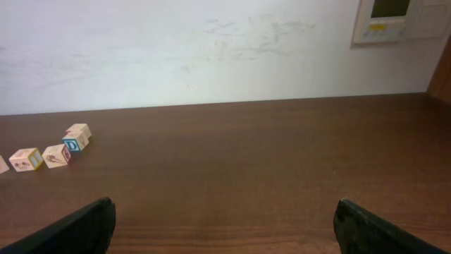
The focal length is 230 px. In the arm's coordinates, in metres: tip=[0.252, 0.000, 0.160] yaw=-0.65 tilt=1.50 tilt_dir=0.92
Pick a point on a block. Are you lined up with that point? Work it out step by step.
Block: at (57, 154)
Going straight down, the gripper lands: below the image
Gap right in the image ≈ -0.305 m
Gap up in the image ≈ 0.263 m
Image right, in the arm's axes = (cos(yaw), sin(yaw)) = (cos(-0.65), sin(-0.65)) = (0.796, -0.605)
Image up, in the arm's axes = (-sin(yaw), cos(yaw)) = (0.605, 0.796)
Move = gap right × image right + gap up × image up = -0.305 × (0.796, -0.605) + 0.263 × (0.605, 0.796) = (-0.084, 0.394) m
New position = tip + move = (0.252, 0.000) + (-0.084, 0.394) = (0.168, 0.394) m
Length of the move = √((-0.084)² + 0.394²) = 0.403 m
Lined up (within 0.02 m)? 0.403 ≥ 0.02, so no
